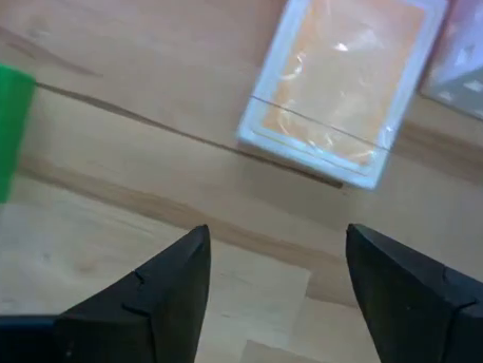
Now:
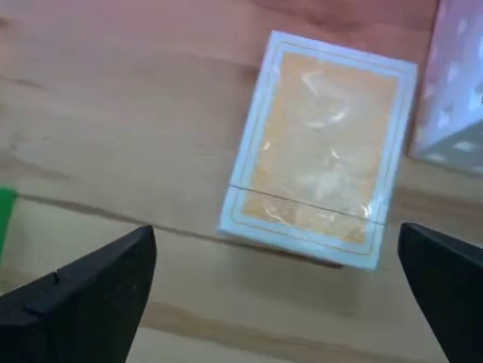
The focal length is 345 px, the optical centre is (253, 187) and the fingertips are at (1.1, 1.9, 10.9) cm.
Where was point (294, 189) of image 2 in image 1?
[312, 108]
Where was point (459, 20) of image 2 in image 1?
out of view
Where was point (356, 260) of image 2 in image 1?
[359, 179]
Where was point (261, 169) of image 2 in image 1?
[283, 85]
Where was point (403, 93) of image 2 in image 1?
[428, 28]
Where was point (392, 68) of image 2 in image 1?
[423, 0]
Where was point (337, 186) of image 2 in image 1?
[352, 110]
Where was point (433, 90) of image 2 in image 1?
[458, 28]
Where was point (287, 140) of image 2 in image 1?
[311, 61]
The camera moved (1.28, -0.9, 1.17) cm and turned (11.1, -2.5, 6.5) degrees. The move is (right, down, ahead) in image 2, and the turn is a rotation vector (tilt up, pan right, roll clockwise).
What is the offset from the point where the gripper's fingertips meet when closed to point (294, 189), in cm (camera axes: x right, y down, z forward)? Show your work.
Same point in image 1: (312, 108)
Lens distortion: small
Corrected for the turn = (312, 108) rotated by (-11.1, 2.5, -6.5) degrees = (320, 169)
Parallax in x = 320 − 294 = 26 px
Pixels from centre = 320 − 253 = 67 px
Depth = (focal length × move right − pixels from centre × move ahead) ÷ parallax = (345 × 1.28 − 67 × 1.17) ÷ 26 = (441.6 − 78.39) ÷ 26 = 363.21 ÷ 26 = 14.0 cm
Right of the camera = (x − centre x) × depth ÷ focal length = (294 − 253) × 14.0 ÷ 345 = 1.7 cm
Down from the camera = (y − centre y) × depth ÷ focal length = (189 − 187) × 14.0 ÷ 345 = 0.1 cm
Offset = (right, down, depth) − fingertips = (1.7, 0.1, 14.0) − (1.1, 1.9, 10.9) = (0.6, -1.8, 3.1) cm
Would the fingertips close on that exact spot? no
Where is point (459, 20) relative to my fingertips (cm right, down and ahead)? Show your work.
Same point in image 1: out of view, so can't triangulate
Estimated depth ≈ 14.0 cm
Right of the camera ≈ 8.5 cm
Down from the camera ≈ -6.9 cm
Offset = (right, down, depth) − fingertips = (8.5, -6.9, 14.0) − (1.1, 1.9, 10.9) = (7.4, -8.8, 3.1) cm
Would the fingertips close on that exact spot? no
